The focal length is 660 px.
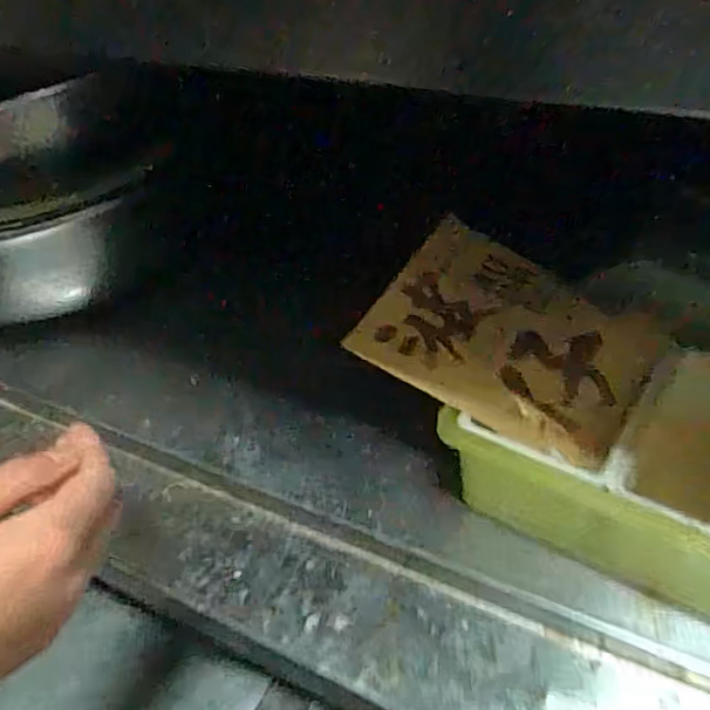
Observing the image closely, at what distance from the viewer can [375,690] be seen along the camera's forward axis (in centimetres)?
31.5

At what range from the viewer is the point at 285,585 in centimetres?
35.7

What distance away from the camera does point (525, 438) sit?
308mm

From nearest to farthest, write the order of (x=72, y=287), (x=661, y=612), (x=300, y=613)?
(x=661, y=612)
(x=300, y=613)
(x=72, y=287)

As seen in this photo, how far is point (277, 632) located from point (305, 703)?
18.8 centimetres

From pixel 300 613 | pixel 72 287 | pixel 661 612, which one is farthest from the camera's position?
pixel 72 287

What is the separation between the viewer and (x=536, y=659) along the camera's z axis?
1.034ft

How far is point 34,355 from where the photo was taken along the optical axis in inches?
19.99

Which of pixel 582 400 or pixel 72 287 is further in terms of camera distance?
pixel 72 287

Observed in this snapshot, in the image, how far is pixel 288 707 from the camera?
488mm

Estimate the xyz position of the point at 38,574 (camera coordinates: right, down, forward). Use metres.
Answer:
(-0.121, 0.084, 0.251)

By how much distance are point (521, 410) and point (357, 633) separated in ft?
0.458

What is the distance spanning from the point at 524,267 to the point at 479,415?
3.89 inches

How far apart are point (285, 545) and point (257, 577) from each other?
0.91 inches

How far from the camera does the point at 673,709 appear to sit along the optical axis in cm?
29.5

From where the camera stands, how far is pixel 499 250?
374mm

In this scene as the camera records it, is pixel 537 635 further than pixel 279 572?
No

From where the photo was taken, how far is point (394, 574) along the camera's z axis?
13.94 inches

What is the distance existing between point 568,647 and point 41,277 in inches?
16.45

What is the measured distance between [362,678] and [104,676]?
0.966 ft

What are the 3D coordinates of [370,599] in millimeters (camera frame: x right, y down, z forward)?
(8, 128, 346)

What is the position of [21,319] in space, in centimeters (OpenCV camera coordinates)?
(-25.1, -2.7, 49.7)
